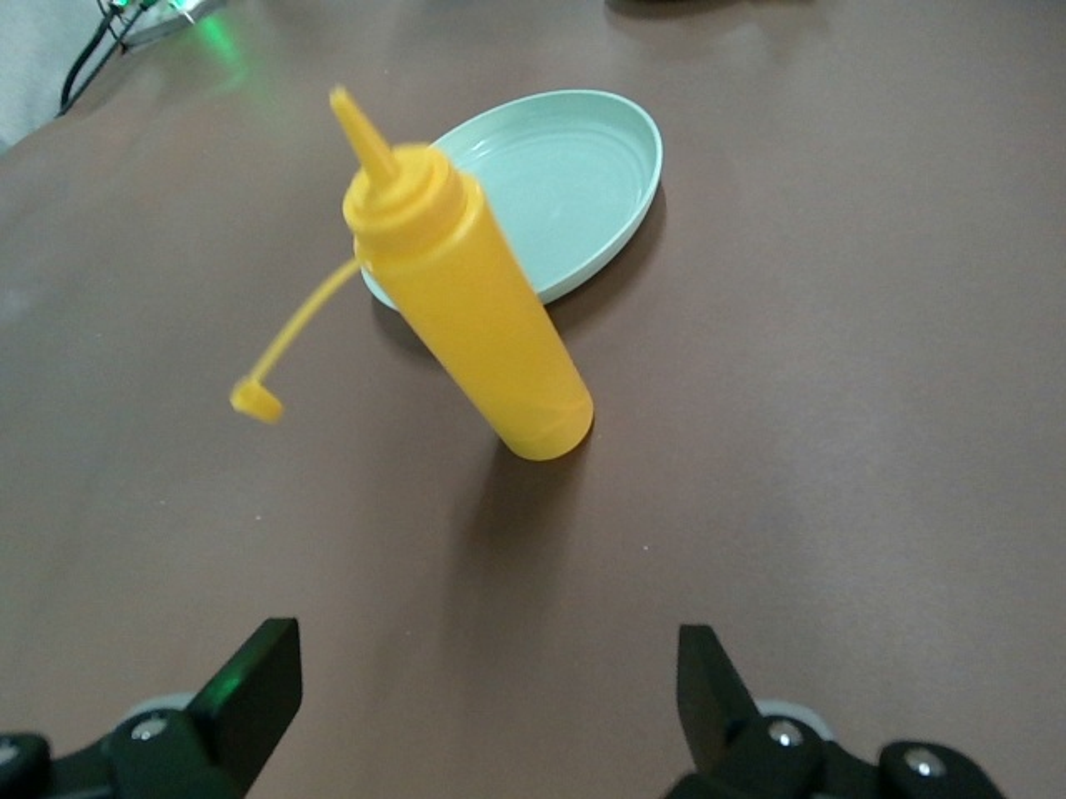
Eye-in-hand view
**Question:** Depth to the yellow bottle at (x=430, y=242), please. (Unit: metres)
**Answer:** 0.197 m.

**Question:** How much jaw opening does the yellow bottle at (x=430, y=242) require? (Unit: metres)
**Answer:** 0.043 m.

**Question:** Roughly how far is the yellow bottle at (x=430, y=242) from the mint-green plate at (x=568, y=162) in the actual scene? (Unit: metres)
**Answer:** 0.251 m.

